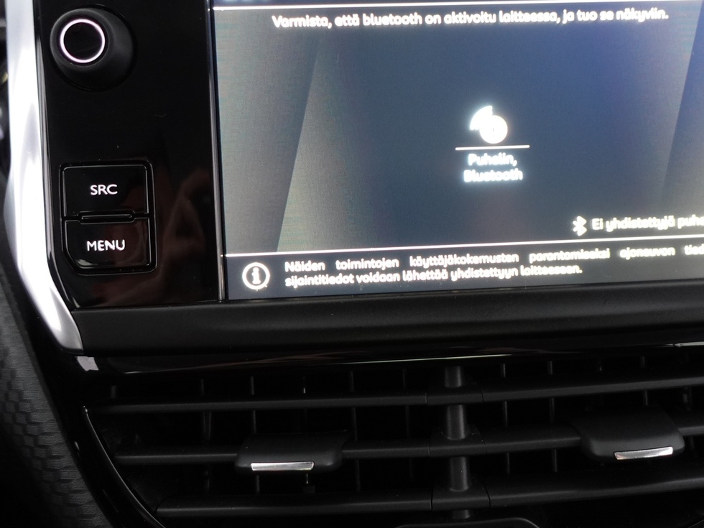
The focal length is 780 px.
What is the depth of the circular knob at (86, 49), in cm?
20.9
